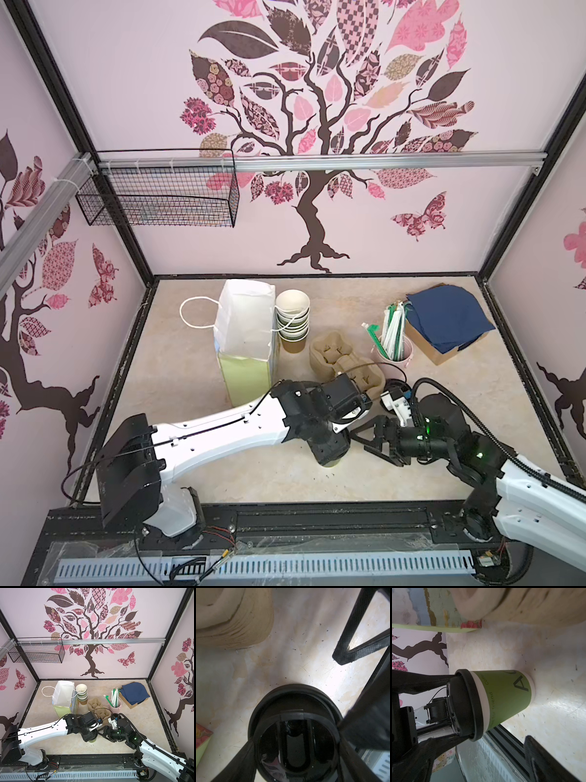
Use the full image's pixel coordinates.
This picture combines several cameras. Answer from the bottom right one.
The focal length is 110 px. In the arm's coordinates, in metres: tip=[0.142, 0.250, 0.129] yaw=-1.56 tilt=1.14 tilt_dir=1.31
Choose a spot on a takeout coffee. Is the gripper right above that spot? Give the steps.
Takeout coffee: at (506, 695)
Going straight down, the gripper lands at: (557, 711)
Offset right in the image ≈ -0.026 m
Offset up in the image ≈ 0.023 m
Image right, in the arm's axes = (cos(yaw), sin(yaw)) = (cos(-1.56), sin(-1.56)) = (0.011, -1.000)
Image up, in the arm's axes = (-sin(yaw), cos(yaw)) = (1.000, 0.011)
Move = offset right × image right + offset up × image up = -0.026 × (0.011, -1.000) + 0.023 × (1.000, 0.011) = (0.023, 0.026) m
Goal = tip + move = (0.142, 0.250) + (0.023, 0.026) = (0.165, 0.276) m
Distance to move = √(0.023² + 0.026²) = 0.035 m
Lined up (within 0.02 m)? 0.035 ≥ 0.02, so no
